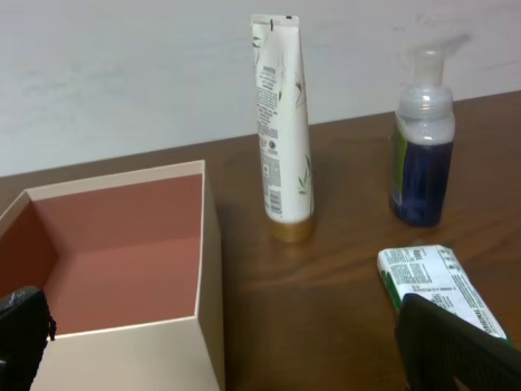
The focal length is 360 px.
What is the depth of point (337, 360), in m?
0.253
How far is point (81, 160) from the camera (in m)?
0.633
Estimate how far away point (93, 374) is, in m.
0.208
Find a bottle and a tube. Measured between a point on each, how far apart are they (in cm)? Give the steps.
Bottle: at (423, 139), depth ≈ 30.7 cm
Tube: at (286, 162), depth ≈ 31.8 cm
Gap across the image ≈ 11.7 cm
Depth gap = 31.8 − 30.7 = 1.1 cm
Total distance = √(gap across the image² + depth gap²) = √(11.7² + 1.1²) = 11.8 cm
